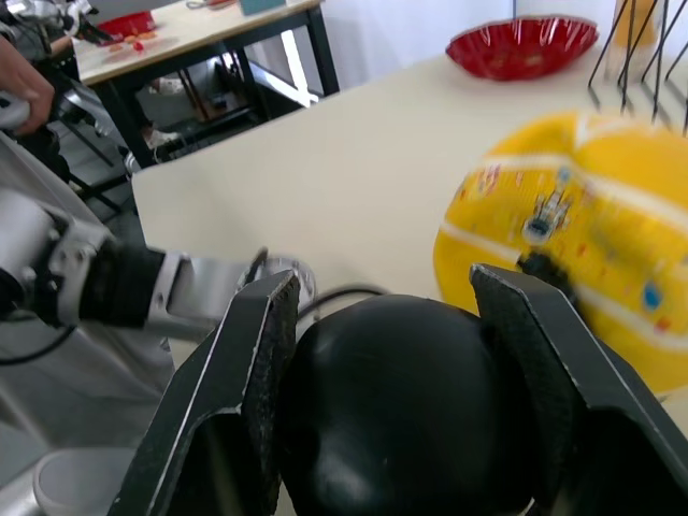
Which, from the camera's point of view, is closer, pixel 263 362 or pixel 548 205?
pixel 263 362

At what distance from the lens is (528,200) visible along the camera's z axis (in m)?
0.251

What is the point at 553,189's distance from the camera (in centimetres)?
24.1

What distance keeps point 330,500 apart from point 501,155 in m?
0.243

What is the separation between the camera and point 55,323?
0.903 ft

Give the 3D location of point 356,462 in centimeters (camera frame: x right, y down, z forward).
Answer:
(0.2, 3.2, 6.6)

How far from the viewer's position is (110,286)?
0.275 meters

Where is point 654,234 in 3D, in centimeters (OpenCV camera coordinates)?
(14.3, -0.9, 19.0)

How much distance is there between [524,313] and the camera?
0.072 metres

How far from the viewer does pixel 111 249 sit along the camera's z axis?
0.924 feet

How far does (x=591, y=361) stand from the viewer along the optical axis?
0.061m

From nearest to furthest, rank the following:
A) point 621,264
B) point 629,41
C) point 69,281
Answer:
1. point 621,264
2. point 69,281
3. point 629,41

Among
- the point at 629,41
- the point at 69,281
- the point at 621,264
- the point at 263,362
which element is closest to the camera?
the point at 263,362

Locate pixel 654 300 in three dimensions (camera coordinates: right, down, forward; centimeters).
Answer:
(14.5, 2.1, 19.4)

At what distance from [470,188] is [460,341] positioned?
8.38 inches

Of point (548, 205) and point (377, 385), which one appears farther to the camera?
point (548, 205)

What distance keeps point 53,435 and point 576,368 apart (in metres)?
1.034

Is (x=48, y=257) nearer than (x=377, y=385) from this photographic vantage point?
No

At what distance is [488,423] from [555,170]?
21.1cm

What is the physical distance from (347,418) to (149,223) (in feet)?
1.936

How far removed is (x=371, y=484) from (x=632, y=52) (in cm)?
68.9

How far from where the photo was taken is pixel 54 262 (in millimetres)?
264

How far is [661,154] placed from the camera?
0.200 metres
